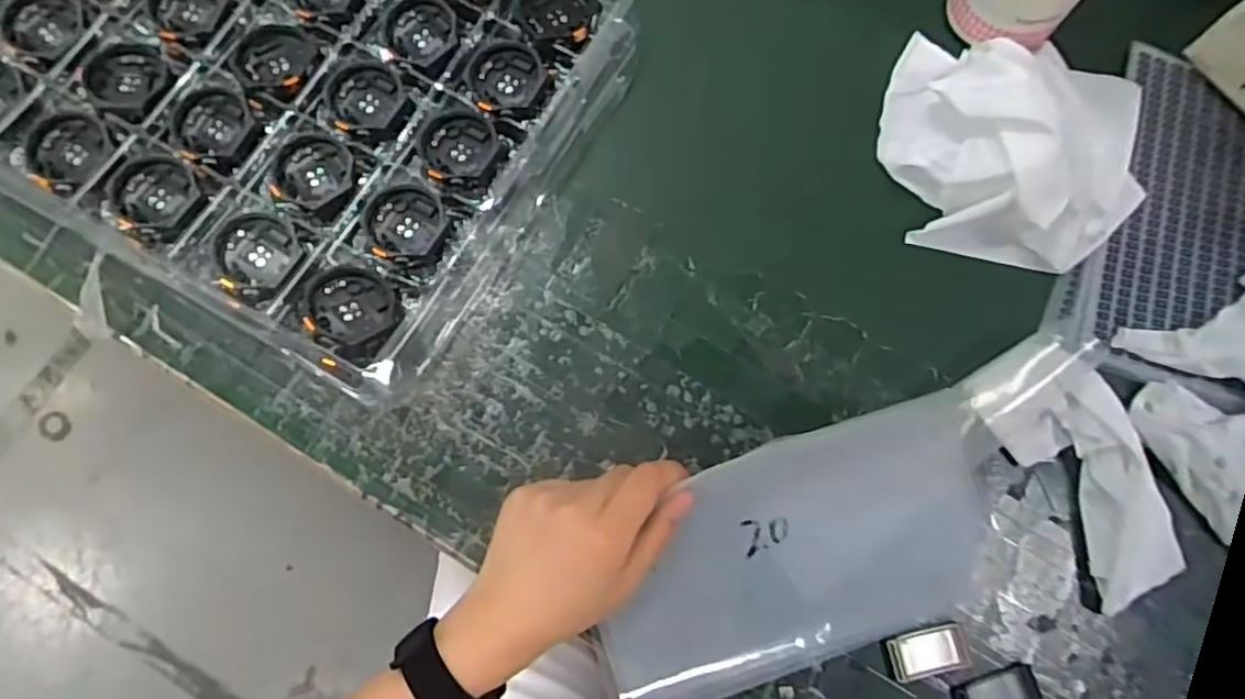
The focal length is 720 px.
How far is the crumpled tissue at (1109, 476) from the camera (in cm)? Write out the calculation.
Opposite edges: (997, 359), (1145, 593)
True size ≈ 16.7 cm
Apparent size = √((1145 − 997)² + (593 − 359)²) = 277 px
Depth = focal length × true size ÷ apparent size = 720 × 16.7 ÷ 277 = 43.4 cm
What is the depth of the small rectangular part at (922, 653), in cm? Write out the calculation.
Opposite edges: (890, 663), (966, 643)
True size ≈ 4.5 cm
Apparent size = √((966 − 890)² + (663 − 643)²) = 79 px
Depth = focal length × true size ÷ apparent size = 720 × 4.5 ÷ 79 = 41.0 cm
